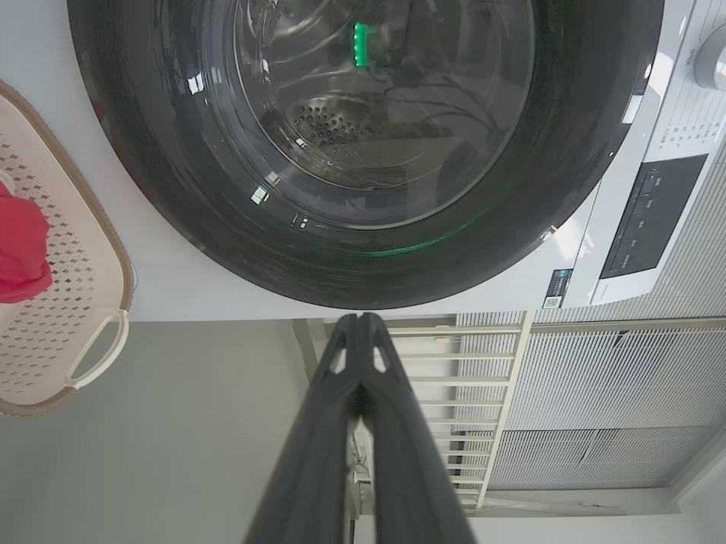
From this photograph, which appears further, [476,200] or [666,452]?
[666,452]

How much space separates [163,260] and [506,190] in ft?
1.36

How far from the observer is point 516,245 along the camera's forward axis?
395 millimetres

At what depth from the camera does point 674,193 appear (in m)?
0.42

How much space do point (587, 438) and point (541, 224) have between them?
240.5 centimetres

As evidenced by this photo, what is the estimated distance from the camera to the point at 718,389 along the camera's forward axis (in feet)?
6.16

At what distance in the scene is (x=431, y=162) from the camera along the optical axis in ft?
1.36

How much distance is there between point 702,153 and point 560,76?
22.5 centimetres

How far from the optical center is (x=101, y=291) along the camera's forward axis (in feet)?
1.50

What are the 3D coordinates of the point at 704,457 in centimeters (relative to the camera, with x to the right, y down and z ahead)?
(202.6, 110.4, 215.8)

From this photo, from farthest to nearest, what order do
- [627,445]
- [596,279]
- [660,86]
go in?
[627,445] > [596,279] > [660,86]

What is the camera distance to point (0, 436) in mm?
453

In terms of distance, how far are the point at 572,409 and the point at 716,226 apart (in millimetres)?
1196

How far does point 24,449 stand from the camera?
48.5cm

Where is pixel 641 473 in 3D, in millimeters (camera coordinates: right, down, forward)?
(1791, 1297, 2370)

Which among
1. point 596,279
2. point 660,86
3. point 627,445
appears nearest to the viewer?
point 660,86

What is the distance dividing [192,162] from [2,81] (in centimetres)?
20.1

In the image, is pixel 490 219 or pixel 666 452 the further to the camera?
pixel 666 452

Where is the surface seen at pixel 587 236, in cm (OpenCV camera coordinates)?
(26.6, -4.1, 43.9)

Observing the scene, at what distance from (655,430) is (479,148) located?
2539mm

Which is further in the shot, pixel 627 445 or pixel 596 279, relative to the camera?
pixel 627 445

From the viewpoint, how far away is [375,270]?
1.435 ft

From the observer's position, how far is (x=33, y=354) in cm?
40.7
